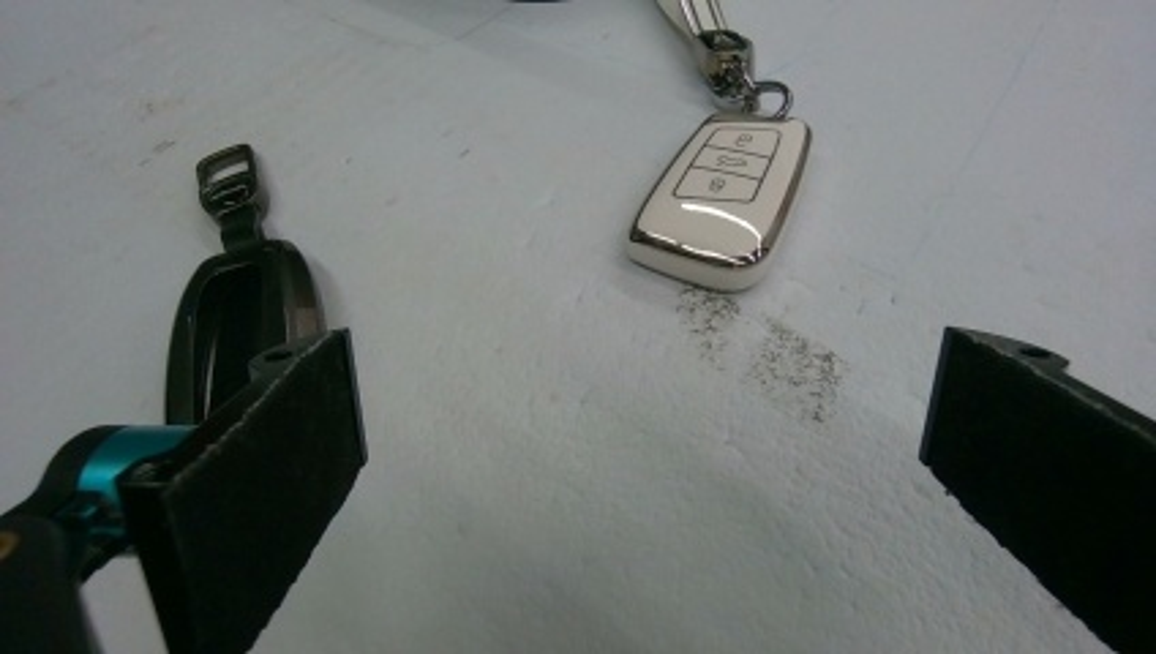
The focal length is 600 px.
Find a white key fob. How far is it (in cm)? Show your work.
Pixel: (712, 216)
Edge pixels: (667, 172), (784, 217)
Span in the image = √((784 - 667)² + (217 - 172)²) = 125 px
Actual span ≈ 3.7 cm
Depth = focal length · actual span / span in the image = 600 · 3.7 / 125 = 17.8 cm
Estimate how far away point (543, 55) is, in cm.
24.8
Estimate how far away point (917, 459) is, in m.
0.138
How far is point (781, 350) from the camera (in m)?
0.158
